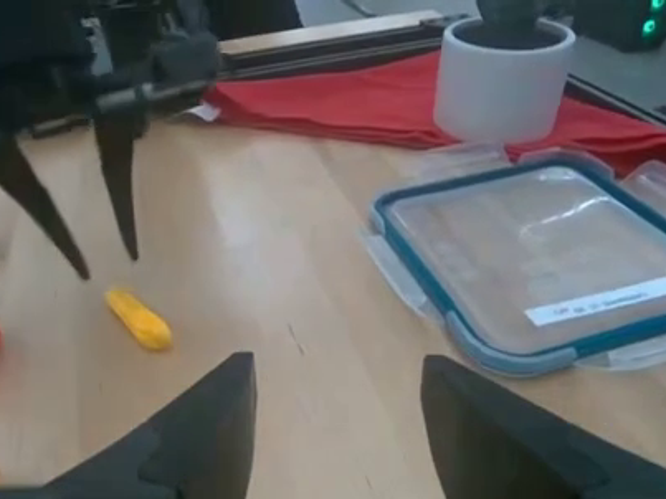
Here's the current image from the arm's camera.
**Which side would I find the lid at pixel [551, 265] on relative to my fingers, left or right?**
right

**how far in front of the tool tip is the lid at pixel [551, 265], along the approach
Roughly is fine.**
about 21cm

